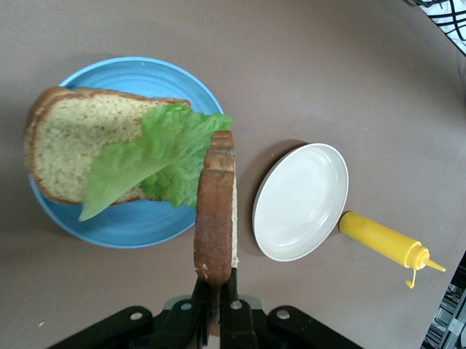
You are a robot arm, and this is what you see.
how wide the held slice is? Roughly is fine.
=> 16mm
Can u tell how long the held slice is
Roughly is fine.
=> 80mm
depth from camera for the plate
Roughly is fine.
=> 316mm
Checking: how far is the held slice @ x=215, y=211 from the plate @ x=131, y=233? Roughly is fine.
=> 234mm
